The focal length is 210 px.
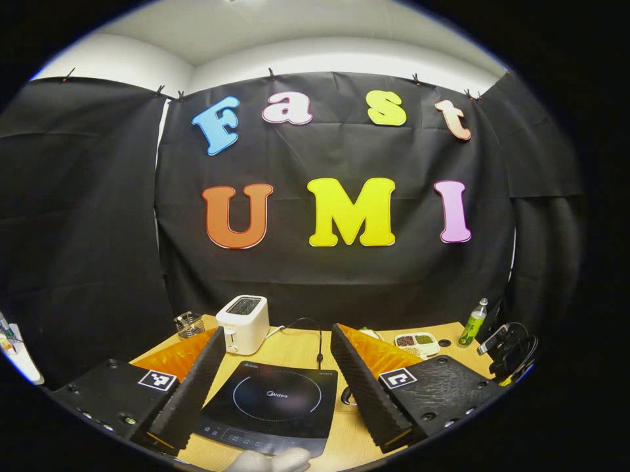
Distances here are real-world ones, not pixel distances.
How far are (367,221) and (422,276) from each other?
0.364m

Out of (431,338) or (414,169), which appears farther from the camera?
(414,169)

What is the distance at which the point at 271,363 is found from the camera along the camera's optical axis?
53.0cm

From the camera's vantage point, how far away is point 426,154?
0.789 meters

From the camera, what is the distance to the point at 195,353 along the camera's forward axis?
88mm

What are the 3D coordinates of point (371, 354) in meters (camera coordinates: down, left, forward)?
(0.077, -0.036, 0.102)

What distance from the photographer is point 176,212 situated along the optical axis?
2.678 feet

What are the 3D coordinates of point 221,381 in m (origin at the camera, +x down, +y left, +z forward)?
(0.460, 0.235, 0.402)

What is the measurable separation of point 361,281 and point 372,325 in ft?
0.817

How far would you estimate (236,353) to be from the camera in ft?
1.733

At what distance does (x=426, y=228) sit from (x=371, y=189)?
305 mm

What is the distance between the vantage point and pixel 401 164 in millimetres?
813

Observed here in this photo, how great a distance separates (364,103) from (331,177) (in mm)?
472

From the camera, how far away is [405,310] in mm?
825

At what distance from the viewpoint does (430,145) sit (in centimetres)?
77.9

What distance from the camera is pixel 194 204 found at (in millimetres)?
832

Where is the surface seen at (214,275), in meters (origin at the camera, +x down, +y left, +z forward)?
(0.202, 0.441, 0.835)

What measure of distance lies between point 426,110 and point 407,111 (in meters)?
0.118

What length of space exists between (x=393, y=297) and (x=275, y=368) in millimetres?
584
